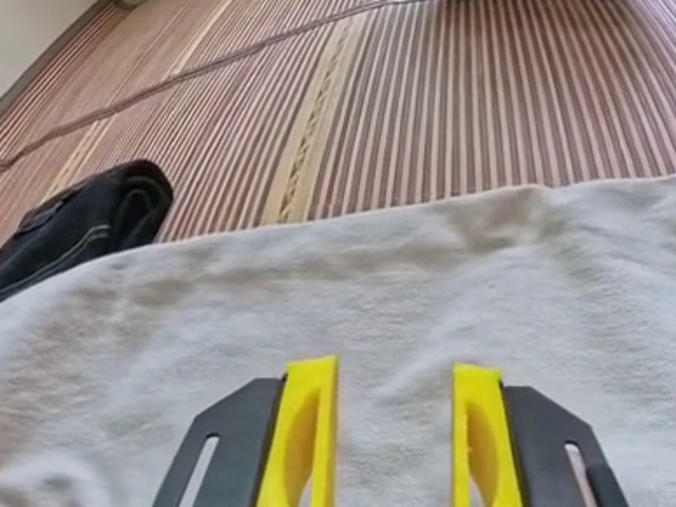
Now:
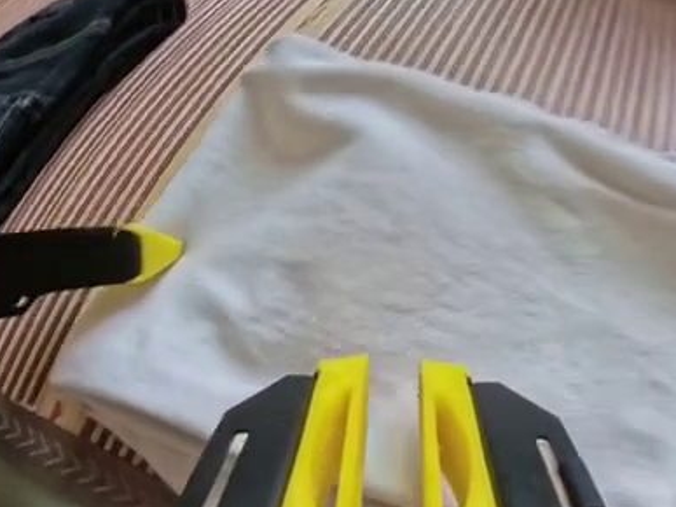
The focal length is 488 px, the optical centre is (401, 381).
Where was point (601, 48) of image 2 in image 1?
[569, 96]
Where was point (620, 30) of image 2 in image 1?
[576, 72]
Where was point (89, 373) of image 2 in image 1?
out of view
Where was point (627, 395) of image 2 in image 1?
out of view
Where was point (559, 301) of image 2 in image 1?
[655, 360]
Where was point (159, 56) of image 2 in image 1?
[165, 240]
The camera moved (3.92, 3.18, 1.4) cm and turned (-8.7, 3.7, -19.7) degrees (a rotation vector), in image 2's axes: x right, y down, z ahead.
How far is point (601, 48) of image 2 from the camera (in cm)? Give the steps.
In image 1: (569, 96)
Lens distortion: too large to triangulate
Estimated depth ≈ 30.0 cm
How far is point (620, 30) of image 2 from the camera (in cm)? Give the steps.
In image 1: (576, 72)
Lens distortion: too large to triangulate
Estimated depth ≈ 30.9 cm
